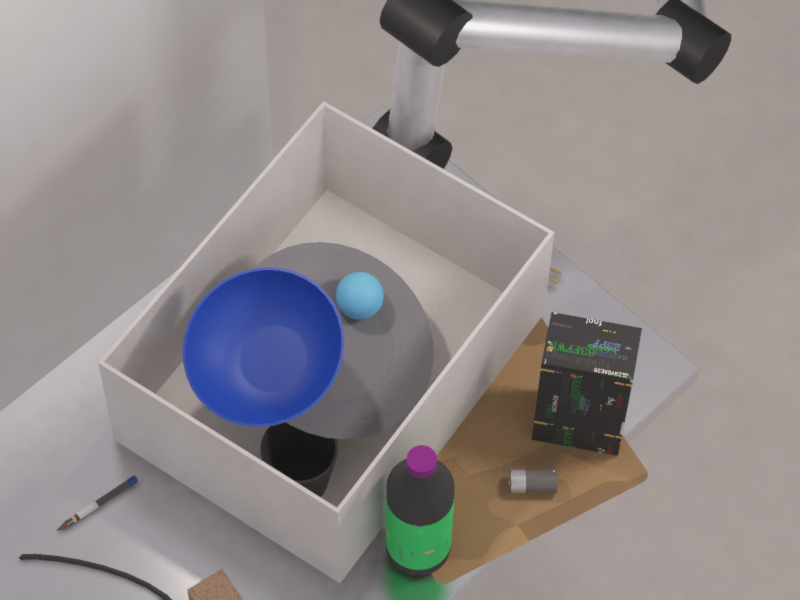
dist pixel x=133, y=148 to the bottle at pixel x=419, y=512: 0.75 m
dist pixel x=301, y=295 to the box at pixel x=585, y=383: 0.31 m
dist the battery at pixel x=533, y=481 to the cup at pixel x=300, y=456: 0.25 m
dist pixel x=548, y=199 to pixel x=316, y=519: 1.37 m
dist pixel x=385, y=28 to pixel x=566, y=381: 0.42 m
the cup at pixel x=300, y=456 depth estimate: 2.50 m
